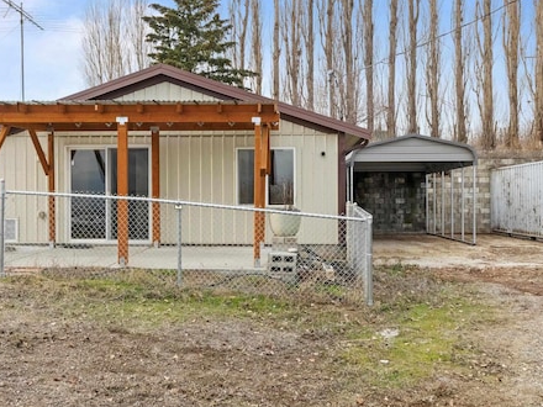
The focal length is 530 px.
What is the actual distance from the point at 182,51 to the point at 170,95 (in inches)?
573

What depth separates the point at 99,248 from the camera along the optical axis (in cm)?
969

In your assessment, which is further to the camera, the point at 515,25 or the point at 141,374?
the point at 515,25

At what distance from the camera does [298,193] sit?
9982mm

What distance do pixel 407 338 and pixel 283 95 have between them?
70.3 feet

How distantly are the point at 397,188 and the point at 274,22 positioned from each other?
478 inches

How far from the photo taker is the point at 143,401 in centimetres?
327

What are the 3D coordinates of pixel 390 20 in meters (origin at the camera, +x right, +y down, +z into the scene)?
(5.19, -8.00, 23.12)

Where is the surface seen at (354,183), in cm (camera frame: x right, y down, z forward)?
(278, -68, 1764)

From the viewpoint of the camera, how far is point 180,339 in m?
4.57

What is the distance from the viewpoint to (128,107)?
8133 millimetres

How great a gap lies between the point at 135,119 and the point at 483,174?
13326mm

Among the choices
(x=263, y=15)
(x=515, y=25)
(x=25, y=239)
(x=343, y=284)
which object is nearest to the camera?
(x=343, y=284)

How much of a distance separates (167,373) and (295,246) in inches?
152

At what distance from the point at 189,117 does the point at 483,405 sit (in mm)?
6102

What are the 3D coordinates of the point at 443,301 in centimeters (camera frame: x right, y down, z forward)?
(211, 120, 646)

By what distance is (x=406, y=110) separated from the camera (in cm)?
2311

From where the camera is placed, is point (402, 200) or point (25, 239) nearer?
point (25, 239)

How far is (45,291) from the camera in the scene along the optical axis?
20.5 ft

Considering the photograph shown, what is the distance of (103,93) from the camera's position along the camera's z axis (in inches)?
391

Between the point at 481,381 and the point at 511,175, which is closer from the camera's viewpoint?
the point at 481,381

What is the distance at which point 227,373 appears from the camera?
3800mm

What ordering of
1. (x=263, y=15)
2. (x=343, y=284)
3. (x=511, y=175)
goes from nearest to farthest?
1. (x=343, y=284)
2. (x=511, y=175)
3. (x=263, y=15)
